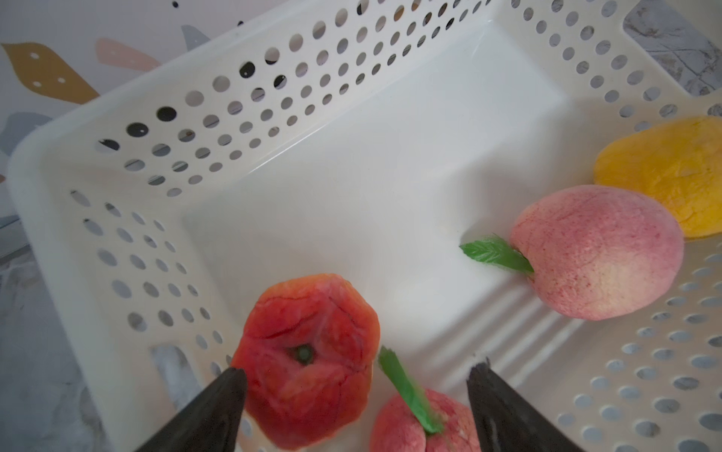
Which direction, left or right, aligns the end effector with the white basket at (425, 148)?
Right.
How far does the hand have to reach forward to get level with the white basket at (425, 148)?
0.137 metres.
